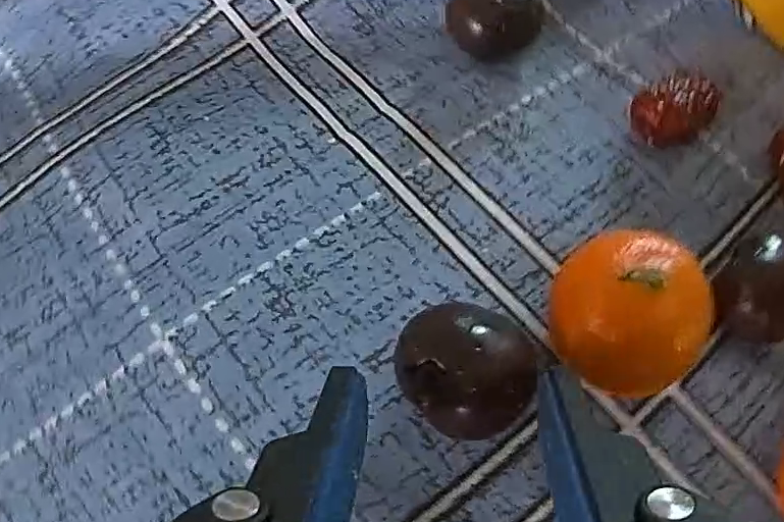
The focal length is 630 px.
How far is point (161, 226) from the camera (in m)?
0.153
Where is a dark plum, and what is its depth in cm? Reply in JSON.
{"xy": [467, 368], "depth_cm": 12.1}
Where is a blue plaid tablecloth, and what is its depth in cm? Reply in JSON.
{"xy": [100, 167], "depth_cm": 15.9}
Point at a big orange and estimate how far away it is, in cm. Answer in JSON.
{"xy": [630, 312], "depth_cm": 12.2}
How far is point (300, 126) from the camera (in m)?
0.172
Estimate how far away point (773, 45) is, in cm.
20.5
